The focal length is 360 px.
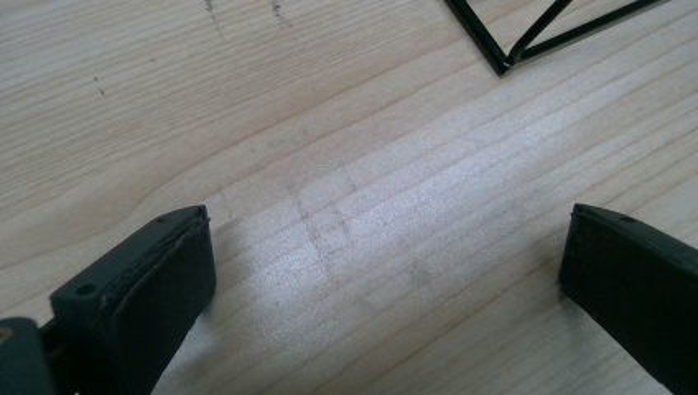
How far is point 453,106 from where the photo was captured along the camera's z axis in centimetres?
11.4

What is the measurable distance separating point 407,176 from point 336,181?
0.070 ft

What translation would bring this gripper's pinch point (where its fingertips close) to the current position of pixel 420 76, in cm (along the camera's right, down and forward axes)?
(1.4, -4.8, 0.4)

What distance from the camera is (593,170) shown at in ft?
0.351

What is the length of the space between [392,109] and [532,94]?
4.6cm

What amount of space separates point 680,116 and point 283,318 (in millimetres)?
136

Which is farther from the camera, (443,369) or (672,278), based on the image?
(443,369)

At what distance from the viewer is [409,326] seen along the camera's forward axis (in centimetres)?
9.5

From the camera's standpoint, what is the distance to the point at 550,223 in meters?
0.102

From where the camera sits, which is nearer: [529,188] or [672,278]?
[672,278]

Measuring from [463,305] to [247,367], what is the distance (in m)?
0.060

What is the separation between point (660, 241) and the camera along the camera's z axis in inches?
2.60

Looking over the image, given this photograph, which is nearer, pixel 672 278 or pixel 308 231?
pixel 672 278

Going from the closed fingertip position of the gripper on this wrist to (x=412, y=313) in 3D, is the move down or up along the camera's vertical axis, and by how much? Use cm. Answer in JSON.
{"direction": "down", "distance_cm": 2.4}

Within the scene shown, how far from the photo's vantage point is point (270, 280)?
0.099 metres

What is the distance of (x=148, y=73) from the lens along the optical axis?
0.119m

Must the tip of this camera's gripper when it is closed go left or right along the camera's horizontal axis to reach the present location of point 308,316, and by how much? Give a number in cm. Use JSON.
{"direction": "left", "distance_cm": 2.1}

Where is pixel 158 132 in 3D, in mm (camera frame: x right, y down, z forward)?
(-61, -21, 113)

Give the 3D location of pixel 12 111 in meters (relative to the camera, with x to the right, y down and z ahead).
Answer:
(-0.109, -0.028, 0.115)

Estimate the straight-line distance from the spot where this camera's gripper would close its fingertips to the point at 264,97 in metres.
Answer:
0.055

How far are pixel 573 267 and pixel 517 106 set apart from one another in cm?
5.5

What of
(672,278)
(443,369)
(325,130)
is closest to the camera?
(672,278)

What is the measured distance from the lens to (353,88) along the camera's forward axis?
117 mm

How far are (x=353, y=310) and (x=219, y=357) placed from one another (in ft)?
0.124

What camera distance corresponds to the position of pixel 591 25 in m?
0.122

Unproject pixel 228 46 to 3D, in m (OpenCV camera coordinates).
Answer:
(-0.042, -0.052, 0.122)

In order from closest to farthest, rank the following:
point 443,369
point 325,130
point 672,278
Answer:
point 672,278, point 443,369, point 325,130
